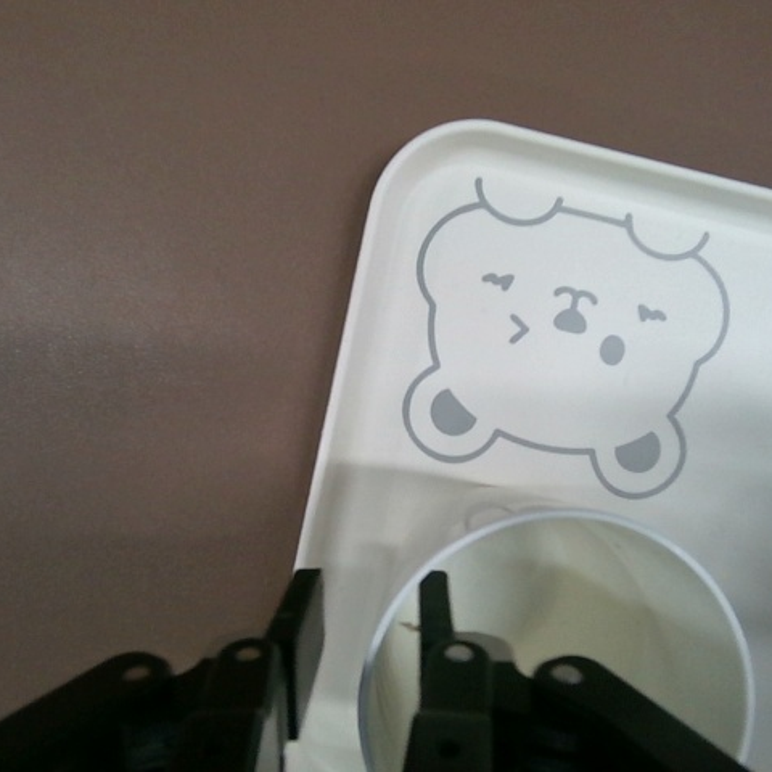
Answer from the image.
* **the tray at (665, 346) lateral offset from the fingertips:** right: 9.5 centimetres
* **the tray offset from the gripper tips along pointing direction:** 4.6 centimetres
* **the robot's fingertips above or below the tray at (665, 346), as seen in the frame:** below
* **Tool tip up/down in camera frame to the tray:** up
